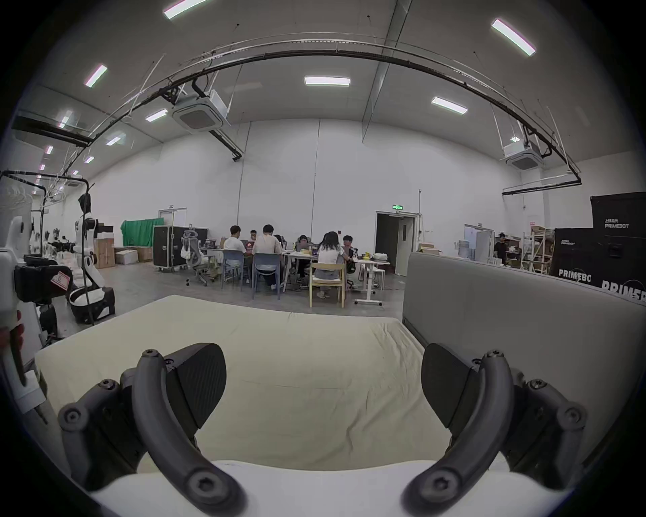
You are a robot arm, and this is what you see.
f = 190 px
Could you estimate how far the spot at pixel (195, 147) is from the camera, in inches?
Roughly 227.9 in
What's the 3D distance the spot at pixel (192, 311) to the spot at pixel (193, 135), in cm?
Roughly 845.0 cm
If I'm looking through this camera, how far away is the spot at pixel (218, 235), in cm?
Roughly 613.2 cm
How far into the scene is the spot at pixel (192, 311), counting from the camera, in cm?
Roughly 115.3 cm
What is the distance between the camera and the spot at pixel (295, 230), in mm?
Roughly 6114 mm
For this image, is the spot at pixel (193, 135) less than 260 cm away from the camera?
Nope
